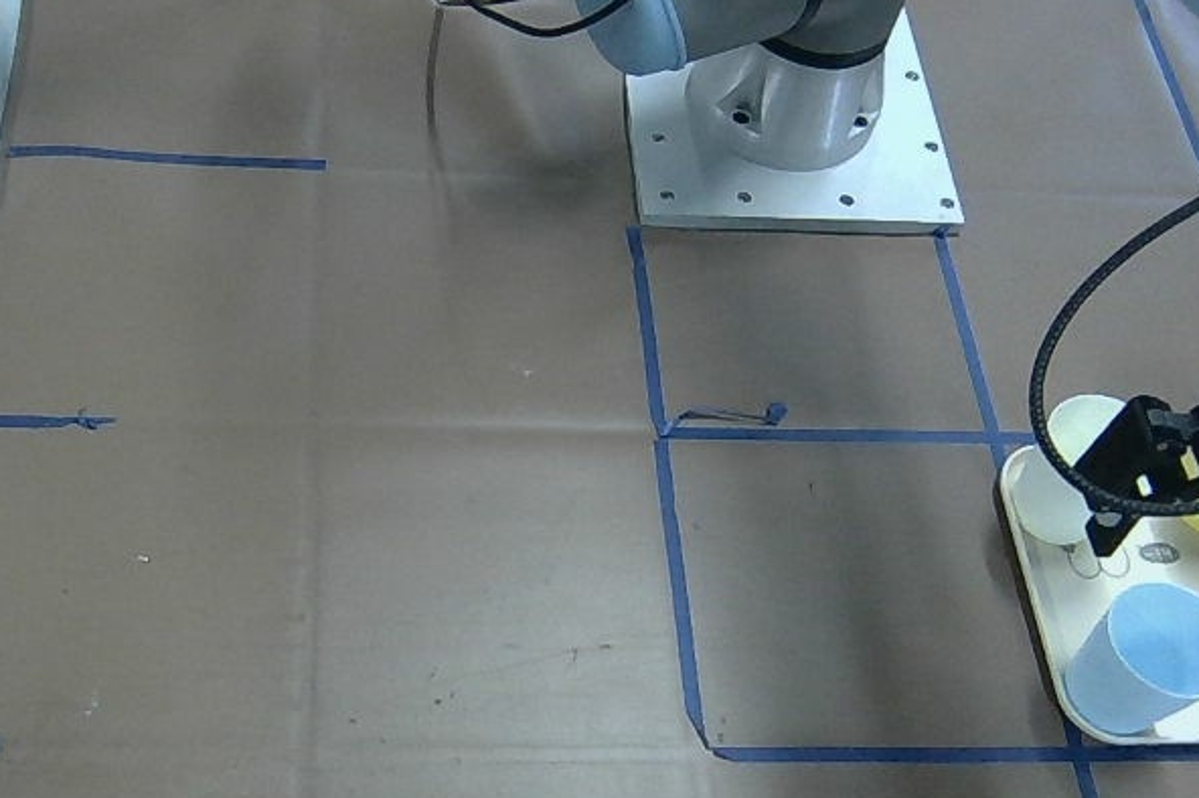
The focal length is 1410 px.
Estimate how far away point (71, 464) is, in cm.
94.9
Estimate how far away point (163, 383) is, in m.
0.98
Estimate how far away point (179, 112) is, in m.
1.11
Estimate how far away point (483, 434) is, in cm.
97.9
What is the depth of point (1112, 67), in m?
1.19
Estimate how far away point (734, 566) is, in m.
0.94
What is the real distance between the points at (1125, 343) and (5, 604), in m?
0.82
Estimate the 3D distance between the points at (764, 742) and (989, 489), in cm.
26.2
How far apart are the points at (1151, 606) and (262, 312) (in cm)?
61.6
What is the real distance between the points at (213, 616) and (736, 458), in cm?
37.6
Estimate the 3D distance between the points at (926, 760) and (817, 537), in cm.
16.4
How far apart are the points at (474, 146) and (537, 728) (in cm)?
48.9
